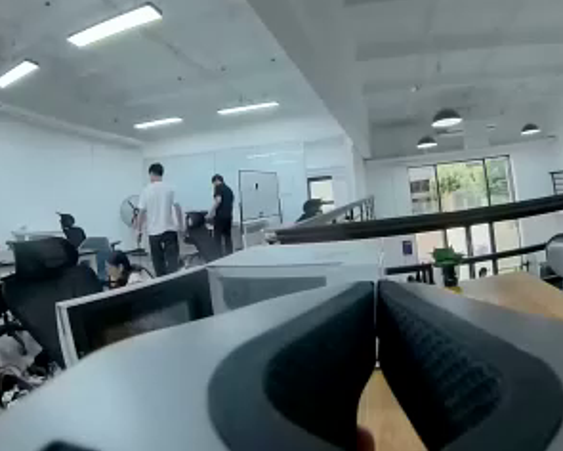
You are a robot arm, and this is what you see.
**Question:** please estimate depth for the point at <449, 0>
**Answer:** I'd say 294.8 centimetres.

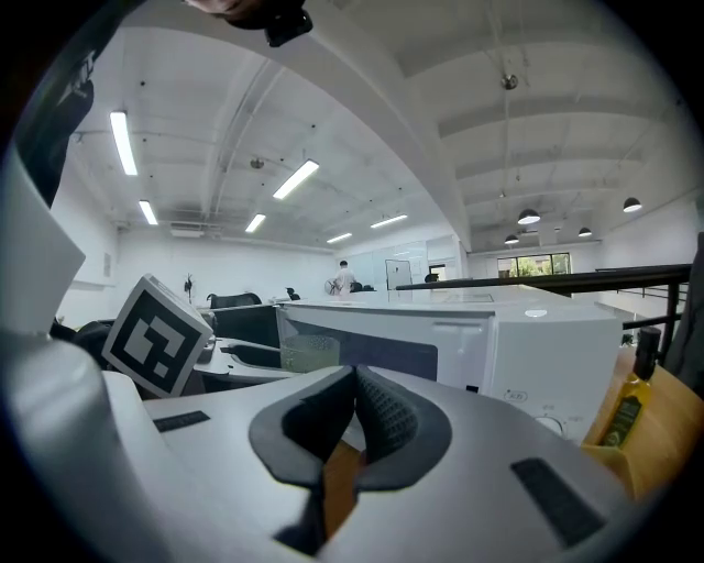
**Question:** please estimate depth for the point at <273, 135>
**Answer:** I'd say 229.1 centimetres.

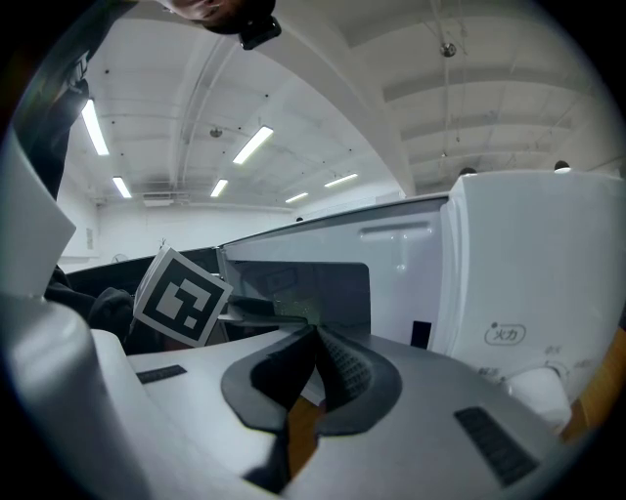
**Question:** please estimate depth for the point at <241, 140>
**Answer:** I'd say 308.9 centimetres.

